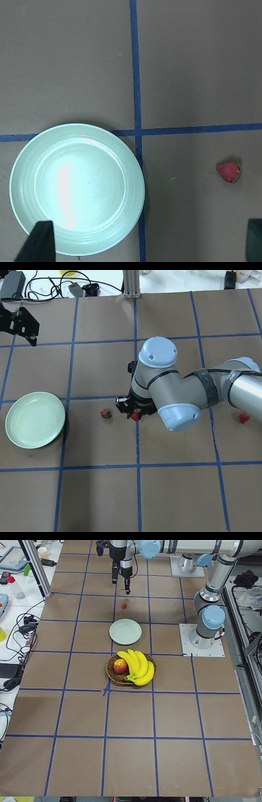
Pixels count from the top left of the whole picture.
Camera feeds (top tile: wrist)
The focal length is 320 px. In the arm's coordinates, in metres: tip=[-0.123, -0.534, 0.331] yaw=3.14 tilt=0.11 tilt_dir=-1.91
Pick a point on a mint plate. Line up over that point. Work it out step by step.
Mint plate: pixel (76, 188)
Spot straight below the gripper: (132, 154)
Error right in the image: about -0.085 m
Error up in the image: about -0.052 m
Image right, in the arm's axes = (cos(yaw), sin(yaw)) = (cos(3.14), sin(3.14)) = (-1.000, 0.002)
Image up, in the arm's axes = (-sin(yaw), cos(yaw)) = (-0.002, -1.000)
Move = error right * image right + error up * image up = -0.085 * (-1.000, 0.002) + (-0.052) * (-0.002, -1.000) = (0.085, 0.052) m
New position = tip + move = (-0.123, -0.534) + (0.085, 0.052) = (-0.038, -0.482) m
Distance to move = sqrt(0.085^2 + 0.052^2) = 0.100 m
Lined up before the move (within 0.02 m)? 0.100 >= 0.02, so no
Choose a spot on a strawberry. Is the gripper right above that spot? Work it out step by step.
Strawberry: pixel (229, 171)
Spot straight below the gripper: (132, 154)
Error right in the image: about 0.142 m
Error up in the image: about -0.027 m
Image right, in the arm's axes = (cos(yaw), sin(yaw)) = (cos(3.14), sin(3.14)) = (-1.000, 0.002)
Image up, in the arm's axes = (-sin(yaw), cos(yaw)) = (-0.002, -1.000)
Move = error right * image right + error up * image up = 0.142 * (-1.000, 0.002) + (-0.027) * (-0.002, -1.000) = (-0.142, 0.027) m
New position = tip + move = (-0.123, -0.534) + (-0.142, 0.027) = (-0.265, -0.507) m
Distance to move = sqrt((-0.142)^2 + 0.027^2) = 0.145 m
Lined up (within 0.02 m)? 0.145 >= 0.02, so no
